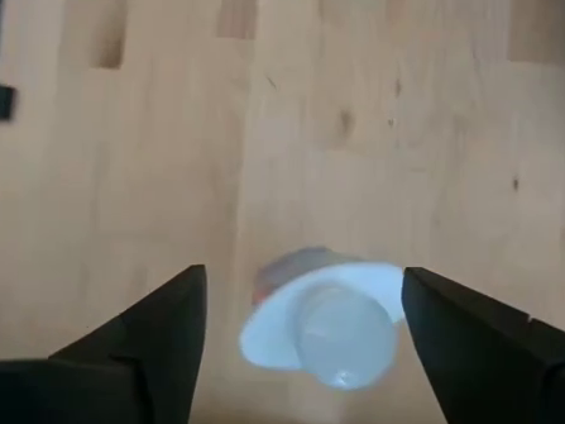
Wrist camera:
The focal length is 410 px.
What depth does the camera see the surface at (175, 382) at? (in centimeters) 8 centimeters
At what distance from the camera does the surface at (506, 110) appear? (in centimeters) 30 centimeters
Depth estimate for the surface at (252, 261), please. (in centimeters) 29 centimeters
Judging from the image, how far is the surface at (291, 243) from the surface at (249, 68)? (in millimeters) 128 millimeters
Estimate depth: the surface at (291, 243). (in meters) 0.29 meters
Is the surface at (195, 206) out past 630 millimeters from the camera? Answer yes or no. no
